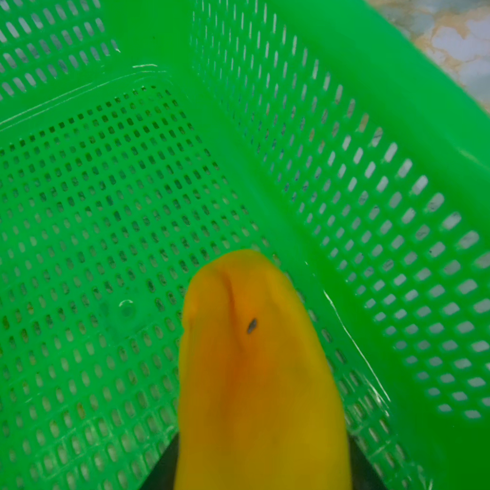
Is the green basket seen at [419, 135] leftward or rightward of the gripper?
right
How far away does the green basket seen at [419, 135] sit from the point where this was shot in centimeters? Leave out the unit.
9.4
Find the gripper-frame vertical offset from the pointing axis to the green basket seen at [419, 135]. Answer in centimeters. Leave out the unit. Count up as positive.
+7.7
